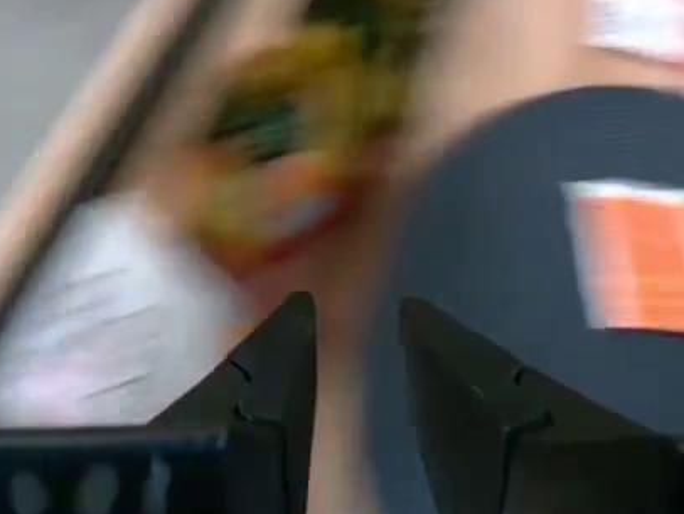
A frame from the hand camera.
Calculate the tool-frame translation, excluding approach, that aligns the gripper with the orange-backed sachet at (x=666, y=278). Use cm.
It's 15.9 centimeters to the right and 5.9 centimeters down in the gripper's frame.
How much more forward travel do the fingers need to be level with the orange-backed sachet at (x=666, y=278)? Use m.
Something like 0.139 meters.
